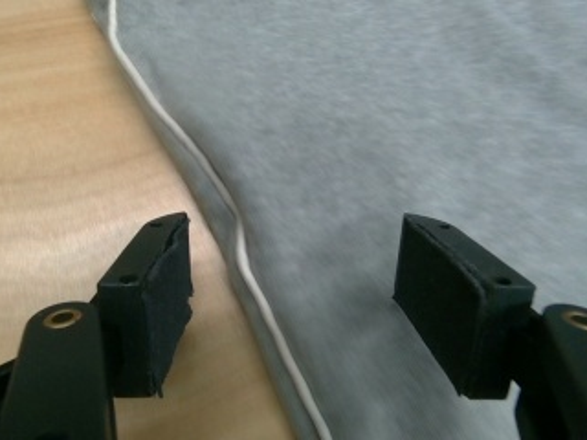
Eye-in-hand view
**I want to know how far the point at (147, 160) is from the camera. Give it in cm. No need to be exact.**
12

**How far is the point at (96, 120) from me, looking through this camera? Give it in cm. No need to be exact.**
12

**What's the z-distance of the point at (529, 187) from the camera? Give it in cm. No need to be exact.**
15

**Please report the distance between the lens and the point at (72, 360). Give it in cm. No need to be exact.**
5

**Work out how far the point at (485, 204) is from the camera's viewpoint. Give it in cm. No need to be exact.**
14

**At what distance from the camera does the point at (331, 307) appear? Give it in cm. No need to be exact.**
12

